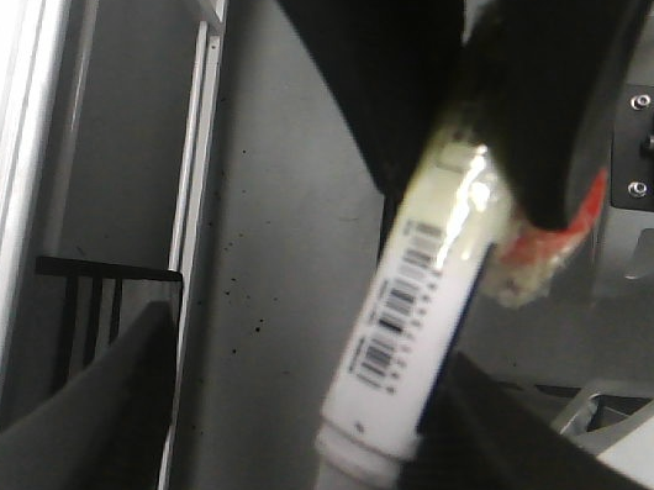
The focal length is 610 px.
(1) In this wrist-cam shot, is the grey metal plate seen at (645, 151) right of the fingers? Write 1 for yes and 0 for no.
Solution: 1
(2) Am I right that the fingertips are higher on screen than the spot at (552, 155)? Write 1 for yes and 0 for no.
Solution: 0
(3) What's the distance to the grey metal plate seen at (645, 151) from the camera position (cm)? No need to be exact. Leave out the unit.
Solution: 32
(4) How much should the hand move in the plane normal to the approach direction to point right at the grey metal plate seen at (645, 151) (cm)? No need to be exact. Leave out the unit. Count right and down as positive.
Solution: 19, 3
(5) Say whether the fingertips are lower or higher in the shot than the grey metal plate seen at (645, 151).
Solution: lower
